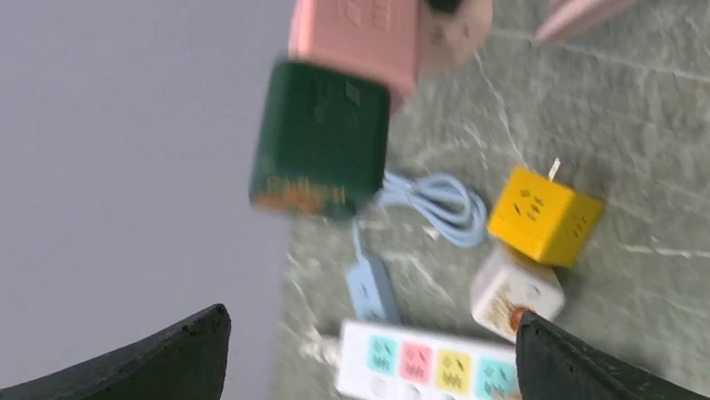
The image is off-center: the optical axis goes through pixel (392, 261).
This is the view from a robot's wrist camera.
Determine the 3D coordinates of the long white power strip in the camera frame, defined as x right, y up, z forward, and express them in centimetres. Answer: [3.4, -10.1, 44.7]
